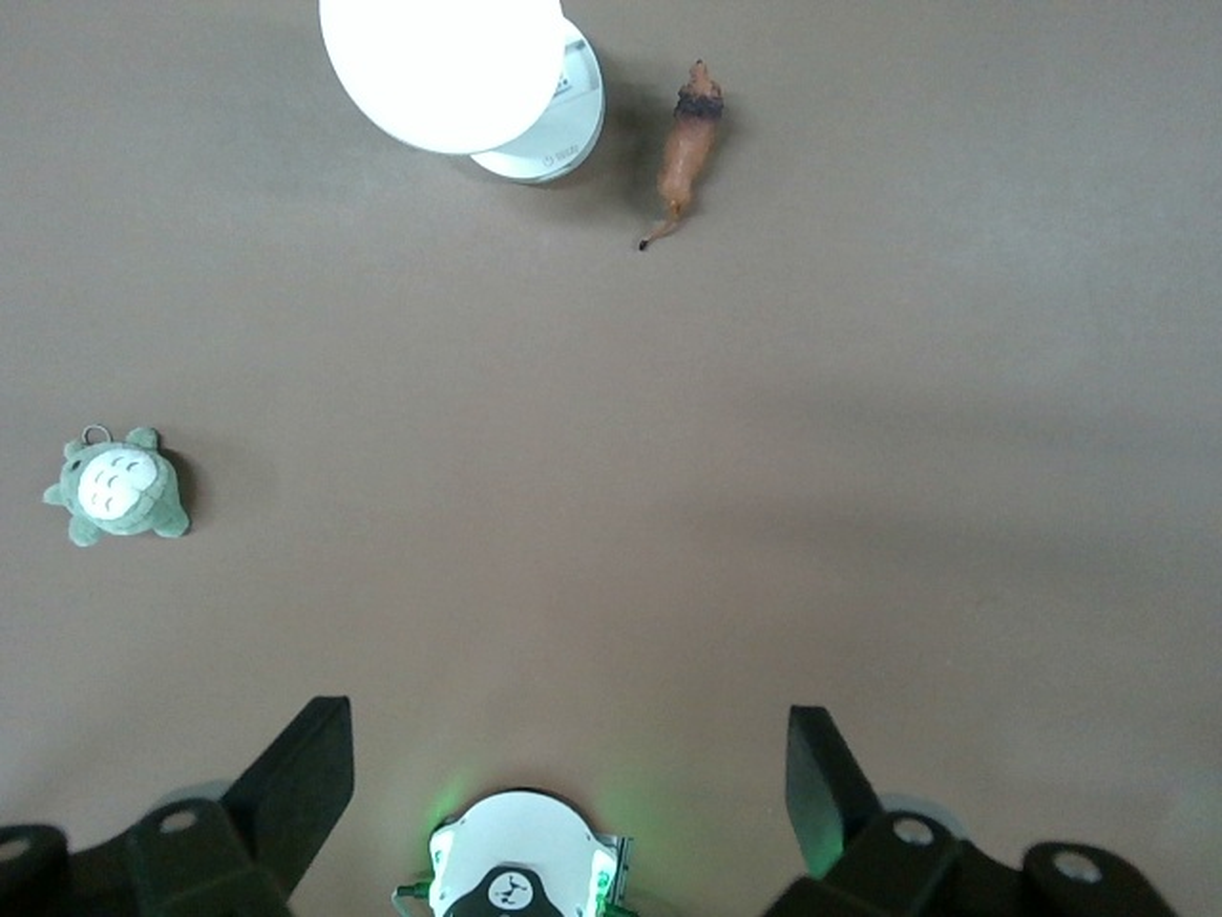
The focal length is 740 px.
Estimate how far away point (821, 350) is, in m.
0.610
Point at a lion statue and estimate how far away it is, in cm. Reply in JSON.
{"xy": [686, 144], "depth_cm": 51.7}
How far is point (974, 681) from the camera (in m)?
0.685
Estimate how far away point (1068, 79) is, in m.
0.551
